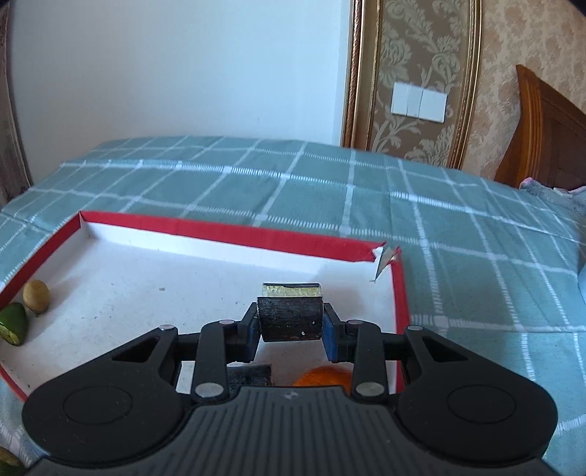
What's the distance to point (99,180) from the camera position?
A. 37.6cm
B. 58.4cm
A.
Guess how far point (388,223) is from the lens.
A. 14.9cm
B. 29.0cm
B.
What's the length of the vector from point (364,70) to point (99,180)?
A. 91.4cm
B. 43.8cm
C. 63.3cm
C.
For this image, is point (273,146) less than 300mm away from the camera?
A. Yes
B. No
B.
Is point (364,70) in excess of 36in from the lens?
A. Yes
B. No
B.
